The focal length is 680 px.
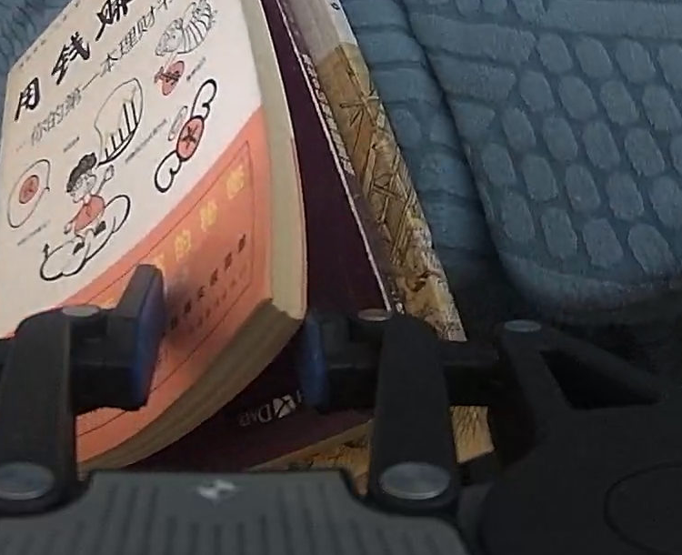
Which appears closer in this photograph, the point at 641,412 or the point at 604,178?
the point at 641,412

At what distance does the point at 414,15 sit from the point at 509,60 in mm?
42

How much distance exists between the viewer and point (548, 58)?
6.87 inches

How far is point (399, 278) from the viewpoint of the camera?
189 millimetres

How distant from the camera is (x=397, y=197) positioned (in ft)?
0.63

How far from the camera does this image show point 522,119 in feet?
0.58

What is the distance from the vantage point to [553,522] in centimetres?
5.8

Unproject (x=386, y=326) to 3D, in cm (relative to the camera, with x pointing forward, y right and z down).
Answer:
(10.2, 0.7, 0.7)

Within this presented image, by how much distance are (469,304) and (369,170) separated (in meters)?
0.05

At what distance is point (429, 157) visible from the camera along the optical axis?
0.19 meters

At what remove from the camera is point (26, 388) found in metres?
0.07

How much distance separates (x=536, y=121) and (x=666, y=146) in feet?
0.13

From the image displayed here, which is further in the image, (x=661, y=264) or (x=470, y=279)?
(x=470, y=279)

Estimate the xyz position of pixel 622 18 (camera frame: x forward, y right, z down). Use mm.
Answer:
(161, 79, -65)

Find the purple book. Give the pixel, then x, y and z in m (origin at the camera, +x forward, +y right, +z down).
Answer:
(326, 218), at (0.196, -0.004, -0.017)

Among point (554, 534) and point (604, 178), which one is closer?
point (554, 534)

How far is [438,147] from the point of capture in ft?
0.64
